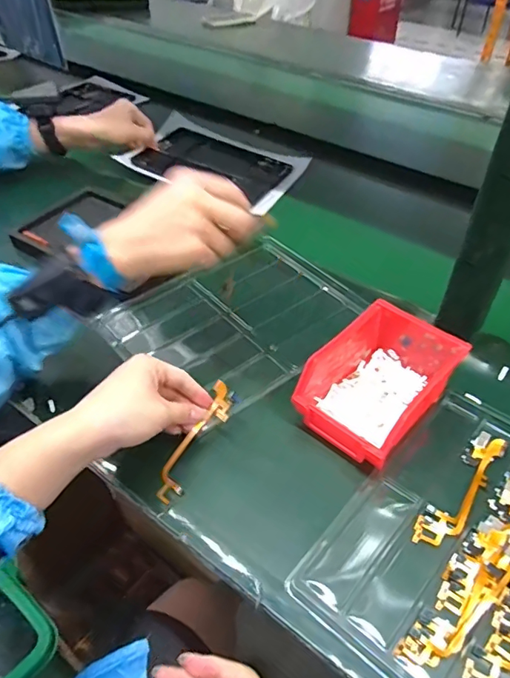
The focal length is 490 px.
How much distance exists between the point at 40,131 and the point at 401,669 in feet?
2.995

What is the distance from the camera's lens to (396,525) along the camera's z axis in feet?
1.326

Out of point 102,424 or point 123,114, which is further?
point 123,114

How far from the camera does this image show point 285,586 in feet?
1.222

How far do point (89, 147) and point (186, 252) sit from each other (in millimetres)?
549

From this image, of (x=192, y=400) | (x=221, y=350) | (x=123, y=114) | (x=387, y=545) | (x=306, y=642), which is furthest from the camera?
(x=123, y=114)

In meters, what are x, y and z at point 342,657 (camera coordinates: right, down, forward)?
(0.064, 0.233, 0.333)

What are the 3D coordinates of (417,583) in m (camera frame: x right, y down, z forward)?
(0.130, 0.195, 0.369)

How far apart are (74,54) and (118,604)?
2.091 metres

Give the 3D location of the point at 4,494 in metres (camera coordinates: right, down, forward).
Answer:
(-0.180, 0.112, 0.345)

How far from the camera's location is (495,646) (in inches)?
13.16

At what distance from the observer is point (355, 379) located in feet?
1.704

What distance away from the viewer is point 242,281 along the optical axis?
2.115 feet

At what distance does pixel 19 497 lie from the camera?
0.358 meters

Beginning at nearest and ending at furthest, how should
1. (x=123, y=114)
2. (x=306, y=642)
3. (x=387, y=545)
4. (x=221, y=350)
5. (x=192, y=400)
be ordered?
(x=306, y=642) < (x=387, y=545) < (x=192, y=400) < (x=221, y=350) < (x=123, y=114)

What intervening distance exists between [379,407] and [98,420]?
27.0cm

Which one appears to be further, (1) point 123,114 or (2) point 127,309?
(1) point 123,114

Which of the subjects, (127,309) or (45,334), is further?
(127,309)

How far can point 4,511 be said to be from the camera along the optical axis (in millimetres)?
342

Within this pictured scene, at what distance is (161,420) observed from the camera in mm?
414

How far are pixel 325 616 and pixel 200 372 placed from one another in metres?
0.277

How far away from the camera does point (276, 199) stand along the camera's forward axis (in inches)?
33.35

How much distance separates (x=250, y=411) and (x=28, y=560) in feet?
2.373
